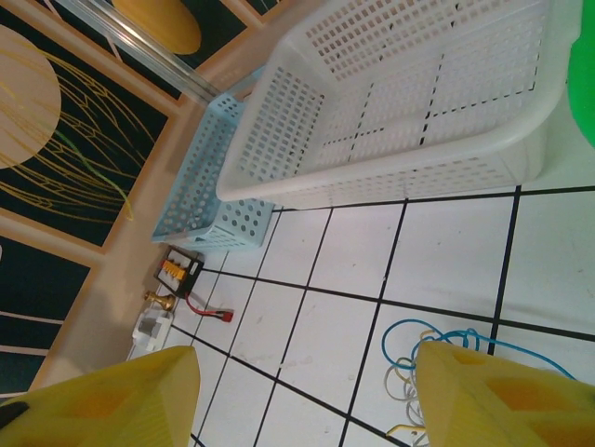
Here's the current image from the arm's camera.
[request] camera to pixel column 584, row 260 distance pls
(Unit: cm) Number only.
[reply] 23.1
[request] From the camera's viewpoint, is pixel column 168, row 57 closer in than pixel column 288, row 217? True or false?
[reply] false
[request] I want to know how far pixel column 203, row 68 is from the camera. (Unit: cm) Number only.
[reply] 77.8
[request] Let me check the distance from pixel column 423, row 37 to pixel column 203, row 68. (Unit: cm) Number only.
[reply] 51.4
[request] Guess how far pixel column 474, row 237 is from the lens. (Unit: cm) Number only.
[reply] 29.0
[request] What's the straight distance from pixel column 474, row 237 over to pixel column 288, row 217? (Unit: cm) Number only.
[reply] 25.2
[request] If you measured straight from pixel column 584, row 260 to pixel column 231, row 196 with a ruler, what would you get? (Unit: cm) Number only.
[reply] 30.6
